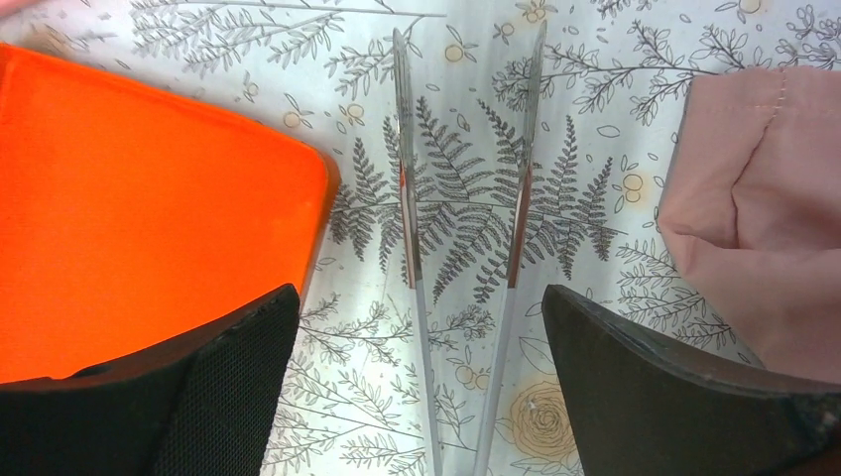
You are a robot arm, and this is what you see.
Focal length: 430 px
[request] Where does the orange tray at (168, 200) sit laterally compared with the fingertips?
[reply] 13.8 centimetres to the left to line up with the orange tray.
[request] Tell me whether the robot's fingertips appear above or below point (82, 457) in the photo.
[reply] The robot's fingertips appear above point (82, 457) in the photo.
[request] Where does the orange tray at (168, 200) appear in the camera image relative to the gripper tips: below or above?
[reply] In the camera image, the orange tray at (168, 200) is above the gripper tips.
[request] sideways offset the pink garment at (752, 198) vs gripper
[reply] About 14.7 centimetres to the right, I think.
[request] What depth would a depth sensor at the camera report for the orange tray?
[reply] Close to 23.0 centimetres.
